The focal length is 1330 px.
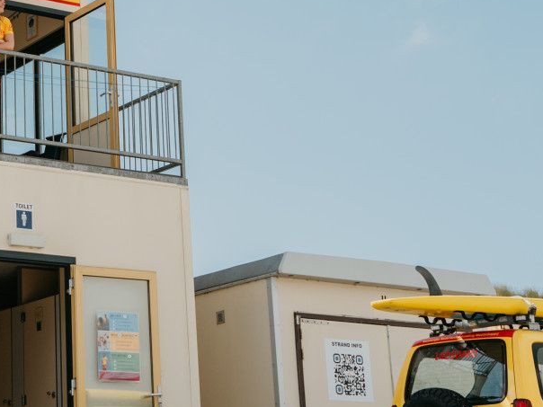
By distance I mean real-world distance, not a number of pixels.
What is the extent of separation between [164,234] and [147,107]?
1.31 metres

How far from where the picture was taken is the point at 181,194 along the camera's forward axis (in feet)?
40.2

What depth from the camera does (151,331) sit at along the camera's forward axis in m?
11.7

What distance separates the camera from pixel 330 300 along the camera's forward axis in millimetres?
13475

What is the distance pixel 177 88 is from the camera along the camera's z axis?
12454 mm

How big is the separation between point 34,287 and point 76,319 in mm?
2133

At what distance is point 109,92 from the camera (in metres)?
12.8

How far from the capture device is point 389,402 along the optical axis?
13.6 metres

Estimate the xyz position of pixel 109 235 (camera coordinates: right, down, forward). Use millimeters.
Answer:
(-1418, 288, 11633)

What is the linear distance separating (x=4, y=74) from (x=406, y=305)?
497 cm

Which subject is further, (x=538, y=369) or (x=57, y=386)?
(x=57, y=386)

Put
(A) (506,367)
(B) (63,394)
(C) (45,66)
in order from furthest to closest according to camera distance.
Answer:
(C) (45,66)
(B) (63,394)
(A) (506,367)

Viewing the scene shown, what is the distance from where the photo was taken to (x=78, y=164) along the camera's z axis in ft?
38.1

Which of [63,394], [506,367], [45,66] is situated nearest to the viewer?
[506,367]

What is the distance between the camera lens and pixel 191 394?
1182cm

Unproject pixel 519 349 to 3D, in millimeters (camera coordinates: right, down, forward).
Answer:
(1656, 989, 9468)

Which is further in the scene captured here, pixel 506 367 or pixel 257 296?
pixel 257 296

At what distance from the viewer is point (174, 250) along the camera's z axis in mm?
12080

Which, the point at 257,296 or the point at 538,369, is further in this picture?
the point at 257,296

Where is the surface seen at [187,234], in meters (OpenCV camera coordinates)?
(-0.77, 0.28, 12.20)

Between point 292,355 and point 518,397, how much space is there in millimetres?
3906

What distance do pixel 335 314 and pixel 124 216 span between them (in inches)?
107

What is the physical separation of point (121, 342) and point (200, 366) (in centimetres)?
236
